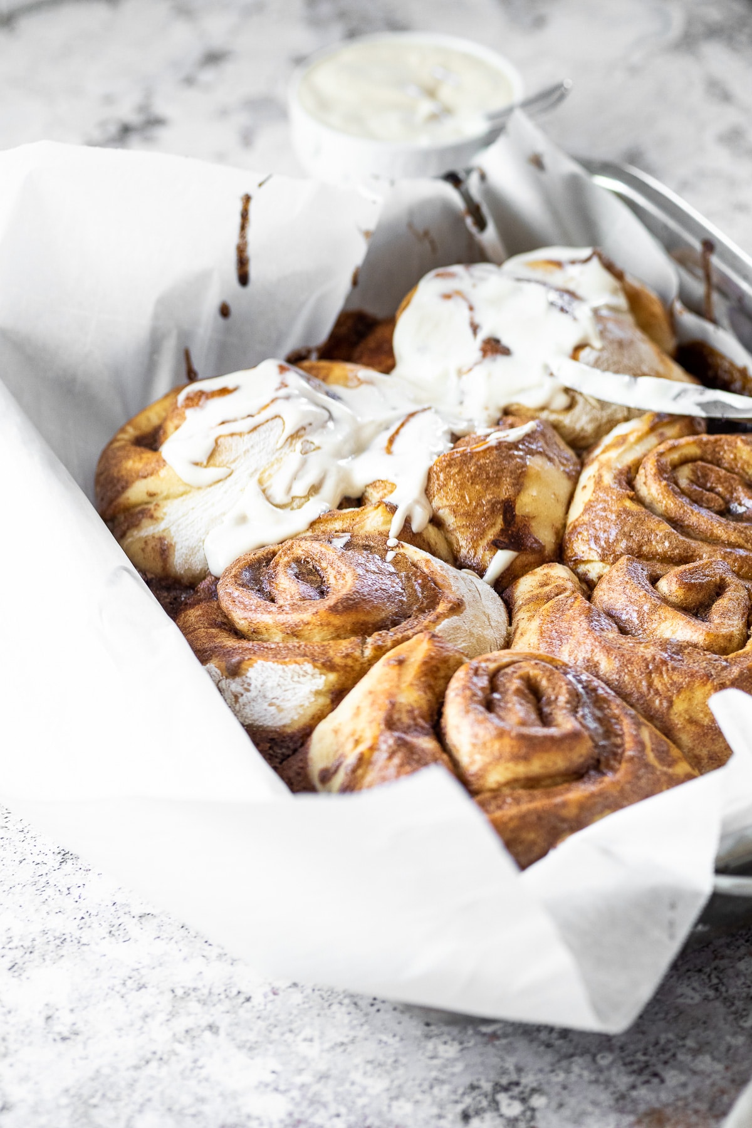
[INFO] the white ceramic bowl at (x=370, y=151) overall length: 9.0 centimetres
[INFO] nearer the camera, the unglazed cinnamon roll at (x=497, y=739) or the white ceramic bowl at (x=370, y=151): The unglazed cinnamon roll
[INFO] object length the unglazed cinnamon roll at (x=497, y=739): 9.2 centimetres
